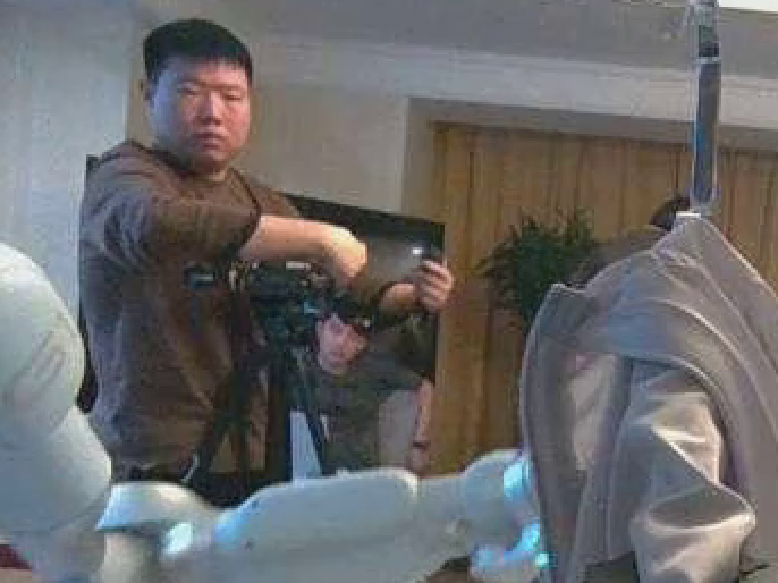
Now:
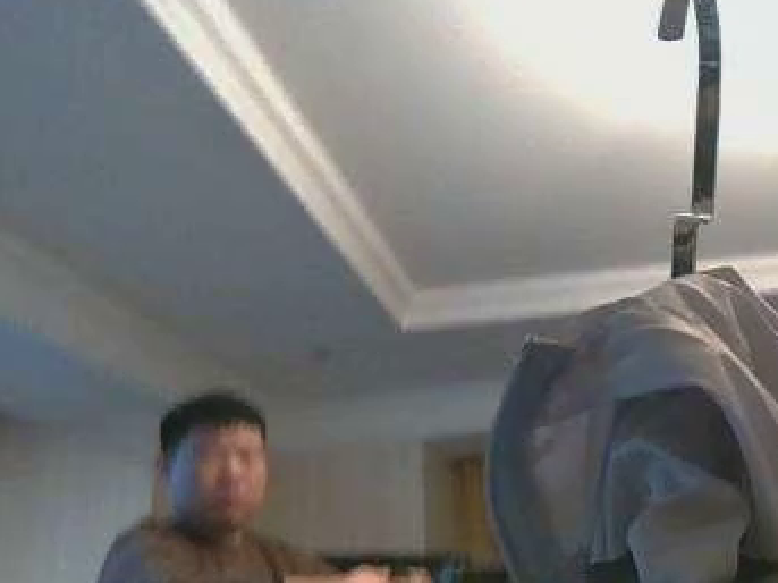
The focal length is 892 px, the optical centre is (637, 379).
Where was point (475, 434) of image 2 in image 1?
[464, 103]
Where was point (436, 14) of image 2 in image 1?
out of view
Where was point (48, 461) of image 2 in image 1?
[18, 48]
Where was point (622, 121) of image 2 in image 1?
out of view
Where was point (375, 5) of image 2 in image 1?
out of view
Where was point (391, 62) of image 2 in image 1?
out of view
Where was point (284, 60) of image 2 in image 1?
out of view
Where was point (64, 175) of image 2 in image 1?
out of view
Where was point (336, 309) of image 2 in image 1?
out of view
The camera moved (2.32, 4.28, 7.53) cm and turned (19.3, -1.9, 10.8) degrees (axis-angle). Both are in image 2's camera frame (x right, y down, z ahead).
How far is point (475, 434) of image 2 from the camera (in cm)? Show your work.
Same point in image 1: (464, 103)
Lens distortion: small
Corrected for the turn = (464, 103) rotated by (-19.3, 1.9, -10.8) degrees = (482, 443)
Parallax in y = 443 - 434 = 9 px, too small to triangulate
Estimated depth ≈ 440.6 cm
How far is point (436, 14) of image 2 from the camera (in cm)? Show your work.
Same point in image 1: out of view, so can't triangulate
Estimated depth ≈ 218.7 cm
